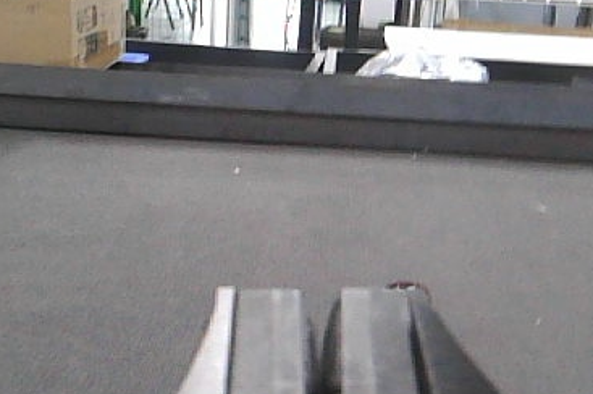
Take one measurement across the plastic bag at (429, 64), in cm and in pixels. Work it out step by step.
Physical size: about 24.2 cm
Opposite edges: (368, 61), (485, 68)
Apparent size = sqrt((485 - 368)^2 + (68 - 61)^2) = 117 px
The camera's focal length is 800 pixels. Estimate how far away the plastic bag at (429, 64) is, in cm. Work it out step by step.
Depth = focal length * physical size / apparent size = 800 * 24.2 / 117 = 165.5 cm
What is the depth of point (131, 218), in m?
0.674
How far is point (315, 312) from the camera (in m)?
0.545
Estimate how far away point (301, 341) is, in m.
0.098
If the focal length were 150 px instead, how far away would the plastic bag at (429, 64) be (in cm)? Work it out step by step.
Depth = focal length * physical size / apparent size = 150 * 24.2 / 117 = 31.0 cm
